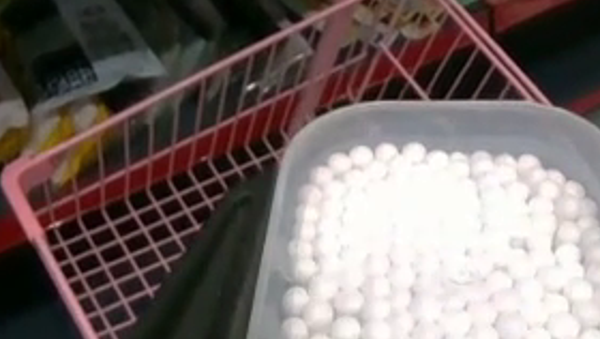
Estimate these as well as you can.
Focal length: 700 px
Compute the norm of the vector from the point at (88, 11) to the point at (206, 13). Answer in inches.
about 5.9 inches
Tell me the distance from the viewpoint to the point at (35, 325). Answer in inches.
about 46.8 inches
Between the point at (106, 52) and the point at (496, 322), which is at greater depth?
the point at (106, 52)
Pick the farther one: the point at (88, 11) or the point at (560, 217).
the point at (88, 11)
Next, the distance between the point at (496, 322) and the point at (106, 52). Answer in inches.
about 32.5 inches
